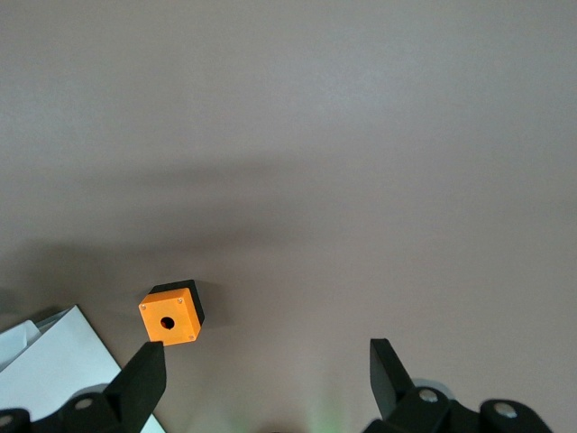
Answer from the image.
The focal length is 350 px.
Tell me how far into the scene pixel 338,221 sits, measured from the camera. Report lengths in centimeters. 55.6 cm
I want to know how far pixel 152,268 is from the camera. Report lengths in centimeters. 57.9 cm
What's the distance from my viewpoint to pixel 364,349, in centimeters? 62.2 cm
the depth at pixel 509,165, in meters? 0.529 m
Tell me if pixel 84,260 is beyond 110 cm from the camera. no
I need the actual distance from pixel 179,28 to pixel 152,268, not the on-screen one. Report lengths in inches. 14.5 in
